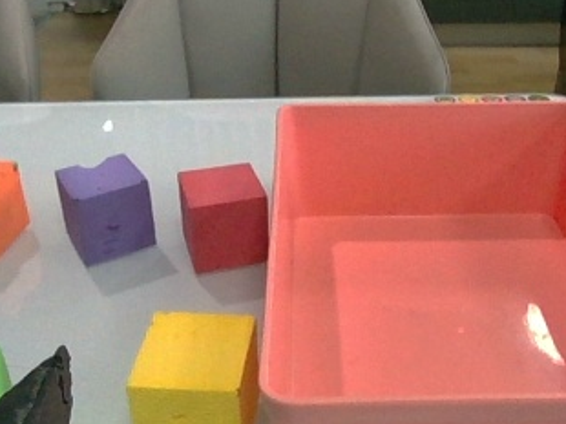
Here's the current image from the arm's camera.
Is the spot at 11,260 further back in the scene than the spot at 137,75?

no

how far behind the spot at 187,415, depth-wise, is the spot at 470,295?

15.4 cm

Does the spot at 262,31 or the spot at 252,183 sit farther from the camera?

the spot at 262,31

In this picture, how far from the camera is the spot at 353,158?

60.3 cm

Roughly how far is the spot at 11,260 from the spot at 187,415 in the actual scene?

28.0 cm

